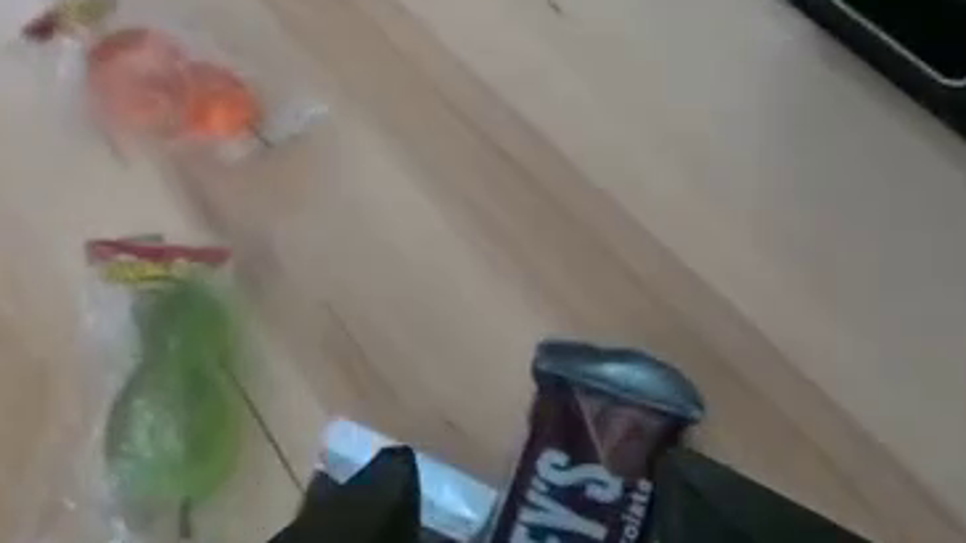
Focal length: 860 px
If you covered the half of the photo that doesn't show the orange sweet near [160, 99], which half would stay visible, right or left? left
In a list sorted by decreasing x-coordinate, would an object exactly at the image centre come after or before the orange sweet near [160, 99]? before
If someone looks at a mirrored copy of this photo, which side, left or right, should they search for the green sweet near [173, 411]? right
